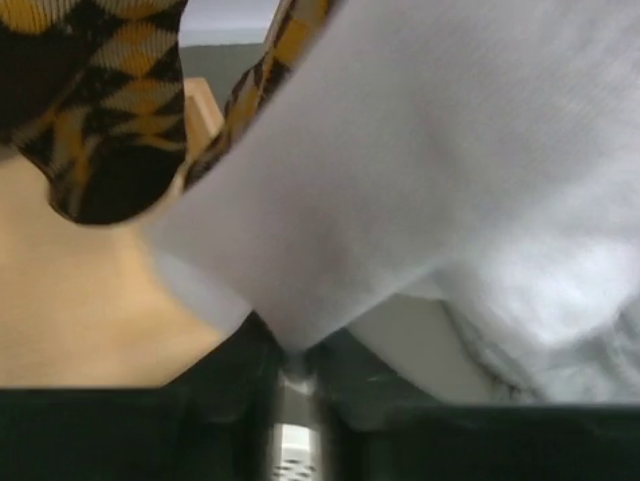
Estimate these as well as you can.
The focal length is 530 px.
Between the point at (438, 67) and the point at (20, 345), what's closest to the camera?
the point at (438, 67)
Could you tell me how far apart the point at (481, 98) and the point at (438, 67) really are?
0.009 m
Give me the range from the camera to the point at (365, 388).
0.080 m
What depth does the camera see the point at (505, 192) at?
0.096 m
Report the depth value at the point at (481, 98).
0.092 m
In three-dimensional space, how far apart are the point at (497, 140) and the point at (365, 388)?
0.048 m
